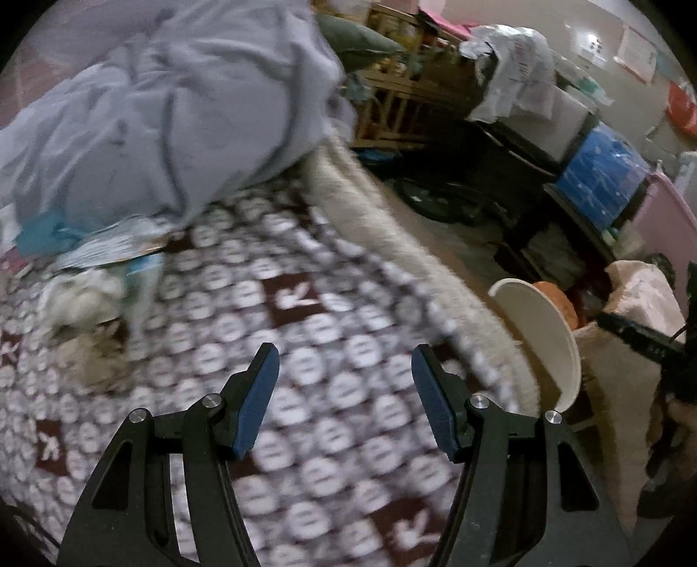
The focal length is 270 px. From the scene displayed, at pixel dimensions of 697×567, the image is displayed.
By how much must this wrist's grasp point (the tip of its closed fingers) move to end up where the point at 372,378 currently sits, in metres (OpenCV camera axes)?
(0.022, 0.038, 0.067)

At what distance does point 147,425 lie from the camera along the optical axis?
57mm

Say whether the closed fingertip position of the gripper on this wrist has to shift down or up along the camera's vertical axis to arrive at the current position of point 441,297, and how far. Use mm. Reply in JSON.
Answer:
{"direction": "up", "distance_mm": 24}

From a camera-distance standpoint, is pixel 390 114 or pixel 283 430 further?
pixel 390 114

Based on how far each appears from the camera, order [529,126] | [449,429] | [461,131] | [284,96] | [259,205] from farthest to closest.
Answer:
[461,131] > [529,126] > [259,205] > [284,96] > [449,429]

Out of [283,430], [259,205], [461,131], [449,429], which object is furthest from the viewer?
[461,131]

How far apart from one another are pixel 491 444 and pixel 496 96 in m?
1.091

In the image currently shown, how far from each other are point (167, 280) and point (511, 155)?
121.3 centimetres

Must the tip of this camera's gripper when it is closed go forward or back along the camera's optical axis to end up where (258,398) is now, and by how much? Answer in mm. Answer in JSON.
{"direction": "back", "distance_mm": 43}

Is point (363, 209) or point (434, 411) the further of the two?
point (363, 209)

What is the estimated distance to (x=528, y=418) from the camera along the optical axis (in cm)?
6.6

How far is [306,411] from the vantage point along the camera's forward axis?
0.571 ft

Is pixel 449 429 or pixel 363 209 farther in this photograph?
pixel 363 209

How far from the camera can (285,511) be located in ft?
0.410

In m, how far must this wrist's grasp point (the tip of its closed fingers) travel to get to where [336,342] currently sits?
0.083

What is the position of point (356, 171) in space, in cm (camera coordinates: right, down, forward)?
(1.4, -12.5, 28.0)

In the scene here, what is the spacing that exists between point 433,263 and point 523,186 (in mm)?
1261

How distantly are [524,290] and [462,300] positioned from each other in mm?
336

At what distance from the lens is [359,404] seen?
185 millimetres

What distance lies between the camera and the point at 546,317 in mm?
444

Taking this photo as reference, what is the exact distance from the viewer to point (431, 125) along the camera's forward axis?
107.7 cm

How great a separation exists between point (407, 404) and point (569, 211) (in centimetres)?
100.1

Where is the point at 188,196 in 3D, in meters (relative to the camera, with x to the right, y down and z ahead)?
(-0.159, -0.089, 0.231)

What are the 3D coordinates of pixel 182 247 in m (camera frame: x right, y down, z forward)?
(-0.169, -0.039, 0.243)

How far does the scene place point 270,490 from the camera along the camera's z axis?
133 mm

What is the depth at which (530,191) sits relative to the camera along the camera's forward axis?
1.054 m
